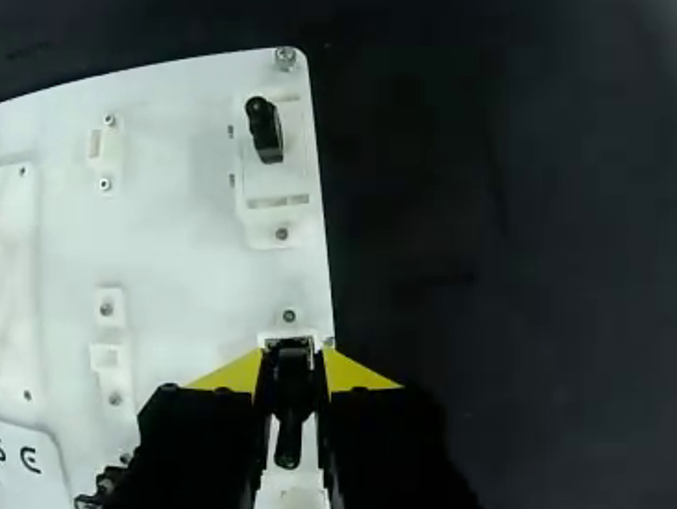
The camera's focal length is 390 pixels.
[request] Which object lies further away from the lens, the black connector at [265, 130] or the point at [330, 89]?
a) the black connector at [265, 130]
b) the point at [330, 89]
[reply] b
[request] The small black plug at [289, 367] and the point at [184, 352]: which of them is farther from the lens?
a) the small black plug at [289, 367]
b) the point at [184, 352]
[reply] b
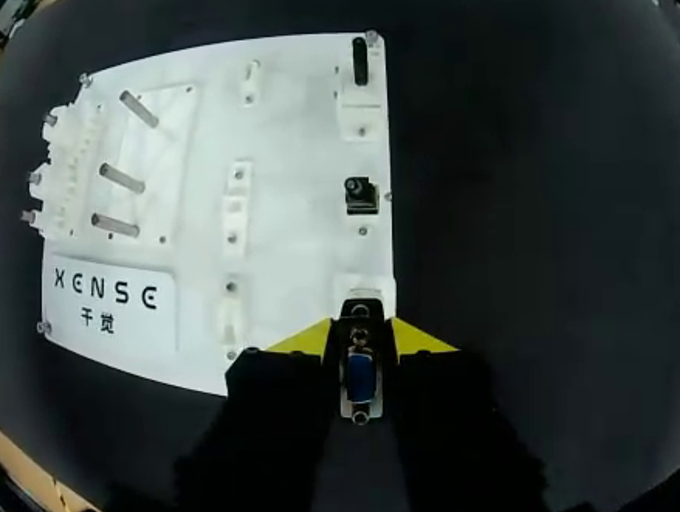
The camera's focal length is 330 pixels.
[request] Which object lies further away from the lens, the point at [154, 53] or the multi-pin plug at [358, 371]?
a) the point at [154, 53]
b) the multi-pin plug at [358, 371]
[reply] a
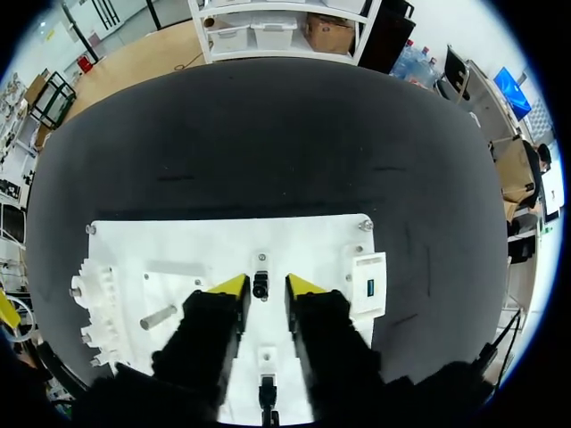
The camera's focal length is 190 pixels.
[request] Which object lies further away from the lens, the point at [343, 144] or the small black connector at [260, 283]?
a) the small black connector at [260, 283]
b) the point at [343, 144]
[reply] b
